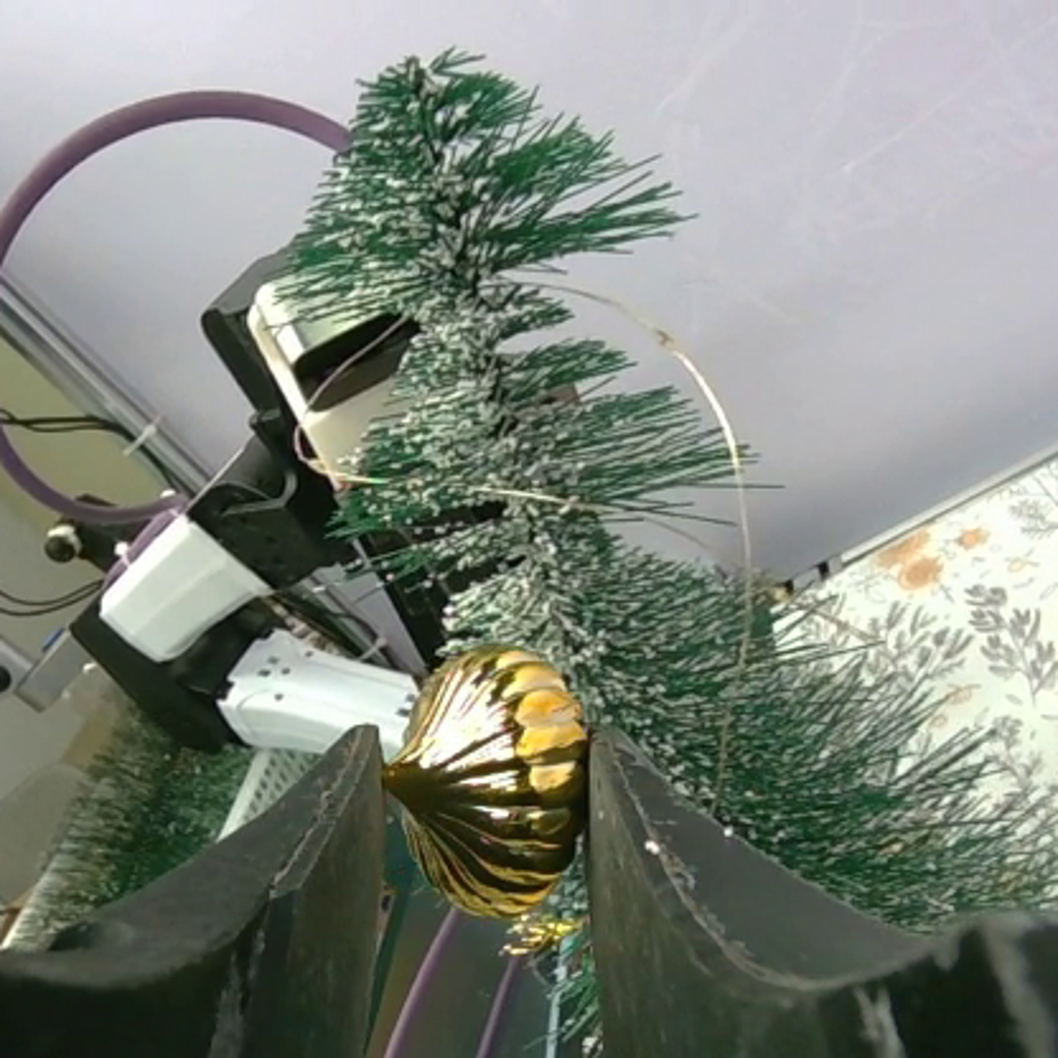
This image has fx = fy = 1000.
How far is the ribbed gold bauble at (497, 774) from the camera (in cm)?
14.1
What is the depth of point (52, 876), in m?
0.704
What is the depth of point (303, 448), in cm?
39.3
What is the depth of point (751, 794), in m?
0.196
